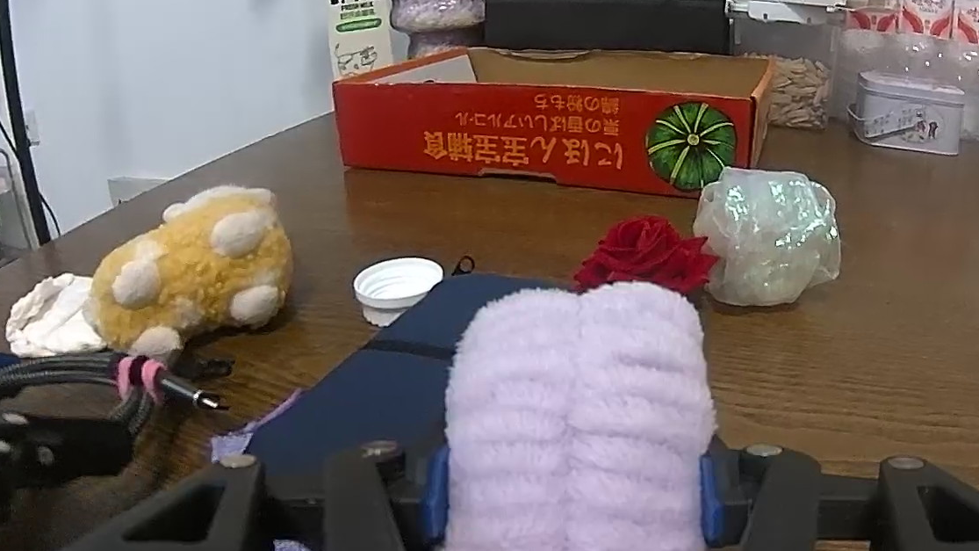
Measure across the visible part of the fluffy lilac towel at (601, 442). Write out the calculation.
Physical size ≈ 4.5 cm
Opposite edges: (447, 434), (705, 448)
Size in the image = √((705 − 447)² + (448 − 434)²) = 258 px
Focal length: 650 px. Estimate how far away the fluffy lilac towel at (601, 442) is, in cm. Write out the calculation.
Depth = focal length × physical size / size in the image = 650 × 4.5 / 258 = 11.3 cm
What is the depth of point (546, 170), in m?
0.453
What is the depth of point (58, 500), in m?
0.169
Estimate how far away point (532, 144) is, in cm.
44.7
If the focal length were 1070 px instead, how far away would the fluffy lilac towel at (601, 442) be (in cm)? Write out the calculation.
Depth = focal length × physical size / size in the image = 1070 × 4.5 / 258 = 18.7 cm
